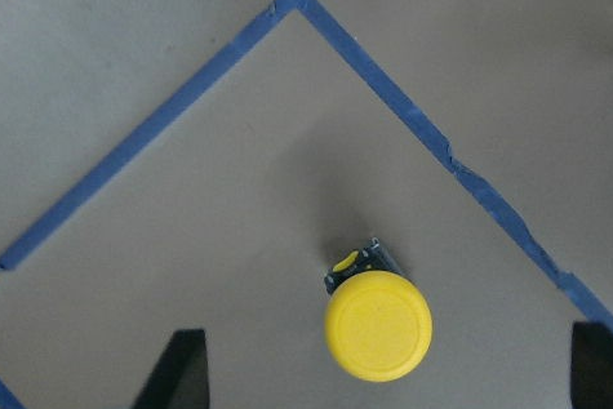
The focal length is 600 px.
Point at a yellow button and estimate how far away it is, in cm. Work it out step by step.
Pixel: (377, 328)
Edges: (378, 271), (378, 381)
Size in the image = 381 − 271 = 110 px
Physical size ≈ 4.2 cm
Distance = focal length × physical size ÷ size in the image = 600 × 4.2 ÷ 110 = 22.9 cm
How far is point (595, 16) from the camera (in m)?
0.291
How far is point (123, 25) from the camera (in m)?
0.298
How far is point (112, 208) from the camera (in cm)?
29.5
